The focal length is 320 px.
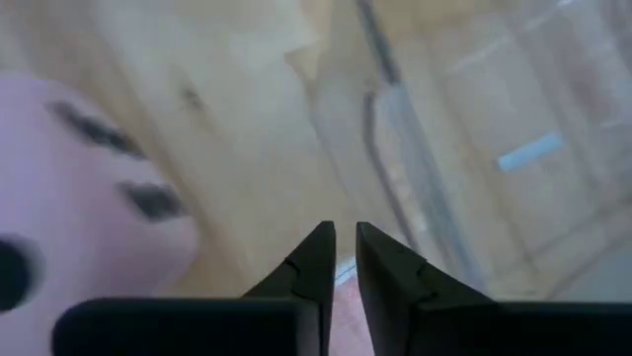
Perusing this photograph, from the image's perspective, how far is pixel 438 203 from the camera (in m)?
0.182

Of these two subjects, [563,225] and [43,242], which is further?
[563,225]

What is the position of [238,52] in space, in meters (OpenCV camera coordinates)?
(-0.040, -0.065, 0.166)

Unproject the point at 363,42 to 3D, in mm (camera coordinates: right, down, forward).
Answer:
(26, -76, 179)

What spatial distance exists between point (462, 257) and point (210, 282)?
0.137 m

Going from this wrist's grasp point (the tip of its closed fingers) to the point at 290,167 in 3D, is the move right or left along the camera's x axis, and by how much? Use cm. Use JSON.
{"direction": "left", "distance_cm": 2.4}

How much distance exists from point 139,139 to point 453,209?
0.557 ft

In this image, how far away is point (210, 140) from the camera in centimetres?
16.1

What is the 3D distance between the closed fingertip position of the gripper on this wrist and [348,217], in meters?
0.063

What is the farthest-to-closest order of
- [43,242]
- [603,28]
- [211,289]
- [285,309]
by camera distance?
[603,28]
[211,289]
[43,242]
[285,309]

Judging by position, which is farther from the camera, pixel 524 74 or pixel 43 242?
pixel 524 74

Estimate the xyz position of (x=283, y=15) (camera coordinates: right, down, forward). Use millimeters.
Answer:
(-18, -87, 171)

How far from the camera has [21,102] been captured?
0.080m

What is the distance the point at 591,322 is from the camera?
36 millimetres

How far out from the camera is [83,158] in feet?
0.278

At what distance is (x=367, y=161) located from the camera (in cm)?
17.5

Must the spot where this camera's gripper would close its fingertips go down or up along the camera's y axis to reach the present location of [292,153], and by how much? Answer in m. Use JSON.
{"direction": "up", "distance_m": 0.032}

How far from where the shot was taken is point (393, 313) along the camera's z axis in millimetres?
70

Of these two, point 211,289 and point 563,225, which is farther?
point 563,225

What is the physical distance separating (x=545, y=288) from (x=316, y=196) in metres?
0.150

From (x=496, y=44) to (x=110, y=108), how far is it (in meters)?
0.217

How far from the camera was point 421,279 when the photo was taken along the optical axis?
0.219ft

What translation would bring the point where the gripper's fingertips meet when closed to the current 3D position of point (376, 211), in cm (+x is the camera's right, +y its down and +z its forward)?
(2.2, -0.1, 6.6)

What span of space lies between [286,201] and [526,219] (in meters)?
0.144

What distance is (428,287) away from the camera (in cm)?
6.3

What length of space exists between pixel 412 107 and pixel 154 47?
13.8cm

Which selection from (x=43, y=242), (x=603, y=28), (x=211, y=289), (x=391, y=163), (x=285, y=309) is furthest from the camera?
(x=603, y=28)
